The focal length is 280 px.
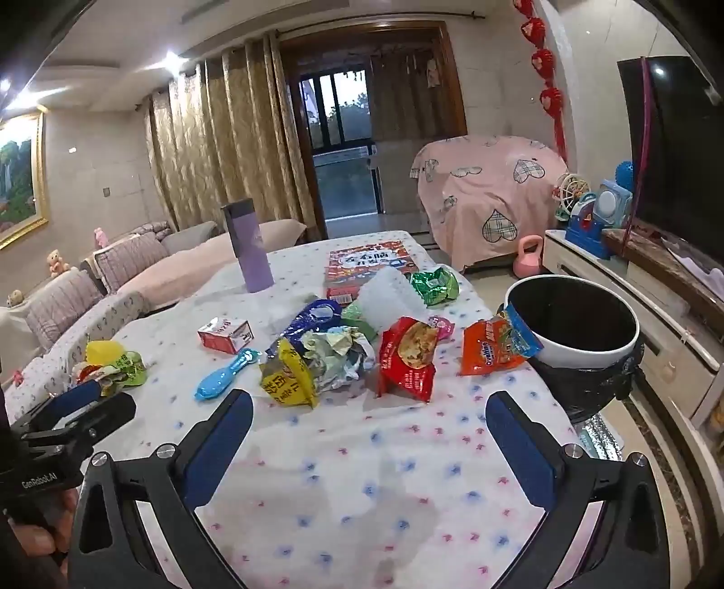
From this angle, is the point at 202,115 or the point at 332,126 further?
the point at 332,126

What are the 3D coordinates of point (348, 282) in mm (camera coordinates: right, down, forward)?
(-30, -45, 431)

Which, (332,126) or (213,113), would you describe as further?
(332,126)

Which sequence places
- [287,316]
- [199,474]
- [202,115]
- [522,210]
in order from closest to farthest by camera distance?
[199,474] < [287,316] < [522,210] < [202,115]

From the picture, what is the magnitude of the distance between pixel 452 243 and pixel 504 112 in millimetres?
1548

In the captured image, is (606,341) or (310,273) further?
(310,273)

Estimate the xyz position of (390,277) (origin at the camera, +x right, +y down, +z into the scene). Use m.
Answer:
(0.023, -0.034, 0.283)

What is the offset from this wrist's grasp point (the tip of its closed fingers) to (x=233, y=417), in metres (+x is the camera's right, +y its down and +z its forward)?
(-0.050, 0.003, -0.041)

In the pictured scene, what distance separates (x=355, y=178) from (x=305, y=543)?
3910mm

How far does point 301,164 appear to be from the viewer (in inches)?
80.56

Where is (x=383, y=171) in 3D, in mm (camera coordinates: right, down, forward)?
(201, -1852, 3368)

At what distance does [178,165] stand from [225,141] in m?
0.58

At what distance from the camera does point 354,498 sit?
0.17 metres

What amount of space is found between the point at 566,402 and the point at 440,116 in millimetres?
3759

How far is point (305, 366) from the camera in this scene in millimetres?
237

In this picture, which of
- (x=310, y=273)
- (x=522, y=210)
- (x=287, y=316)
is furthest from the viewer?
(x=522, y=210)

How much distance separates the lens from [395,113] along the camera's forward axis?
9.514 ft

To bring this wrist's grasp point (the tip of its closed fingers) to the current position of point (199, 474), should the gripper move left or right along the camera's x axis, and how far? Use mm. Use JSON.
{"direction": "left", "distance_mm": 51}

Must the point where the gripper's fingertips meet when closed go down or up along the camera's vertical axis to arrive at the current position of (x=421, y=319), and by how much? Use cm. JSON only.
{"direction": "up", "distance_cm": 2.8}

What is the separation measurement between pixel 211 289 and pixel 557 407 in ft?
1.94

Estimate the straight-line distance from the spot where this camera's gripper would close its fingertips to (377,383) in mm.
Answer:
146

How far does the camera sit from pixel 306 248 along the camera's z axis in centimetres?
61.9

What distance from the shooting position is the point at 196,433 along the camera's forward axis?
2.79 inches

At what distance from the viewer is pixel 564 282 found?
1.132 feet

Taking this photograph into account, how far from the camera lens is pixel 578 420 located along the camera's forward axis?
207mm

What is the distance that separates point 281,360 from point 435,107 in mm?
3791

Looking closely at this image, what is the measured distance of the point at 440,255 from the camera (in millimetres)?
1747
